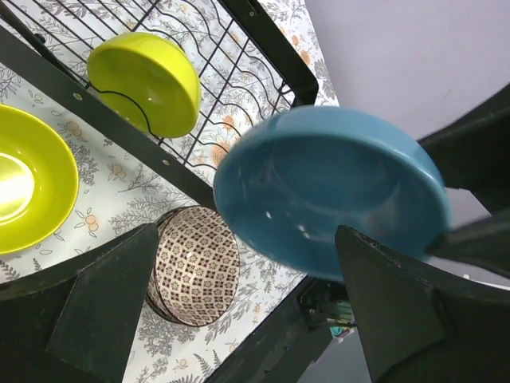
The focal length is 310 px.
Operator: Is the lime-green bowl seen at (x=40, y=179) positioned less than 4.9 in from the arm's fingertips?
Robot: no
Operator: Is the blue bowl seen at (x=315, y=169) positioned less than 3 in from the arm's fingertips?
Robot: yes
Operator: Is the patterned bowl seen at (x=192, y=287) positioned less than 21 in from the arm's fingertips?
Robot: yes
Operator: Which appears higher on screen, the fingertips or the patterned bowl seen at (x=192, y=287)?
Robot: the fingertips
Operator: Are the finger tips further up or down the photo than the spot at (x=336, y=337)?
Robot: up
